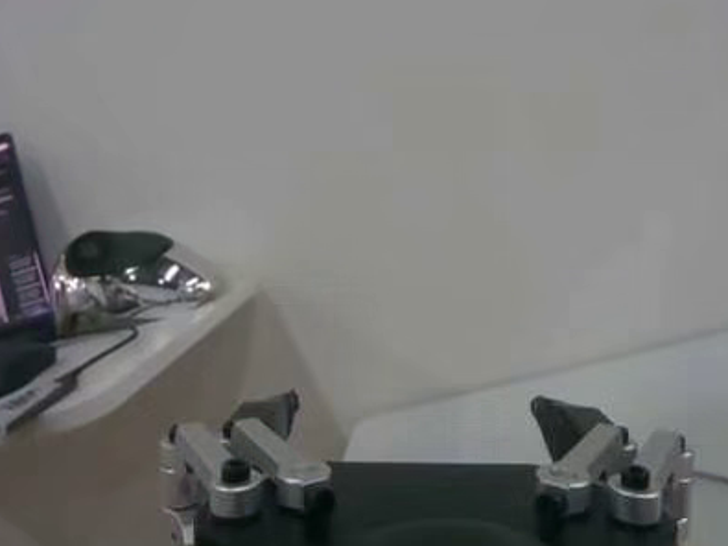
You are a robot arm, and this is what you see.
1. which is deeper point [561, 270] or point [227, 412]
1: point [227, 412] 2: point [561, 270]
1
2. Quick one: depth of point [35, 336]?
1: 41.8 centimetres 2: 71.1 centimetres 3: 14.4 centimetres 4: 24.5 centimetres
2
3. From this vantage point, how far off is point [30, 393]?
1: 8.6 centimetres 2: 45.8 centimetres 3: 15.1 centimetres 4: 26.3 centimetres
2
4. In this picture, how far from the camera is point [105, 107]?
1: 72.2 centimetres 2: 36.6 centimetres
1
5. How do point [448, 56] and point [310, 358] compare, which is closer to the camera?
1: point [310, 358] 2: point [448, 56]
2
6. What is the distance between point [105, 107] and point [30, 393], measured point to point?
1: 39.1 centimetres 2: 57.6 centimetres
1
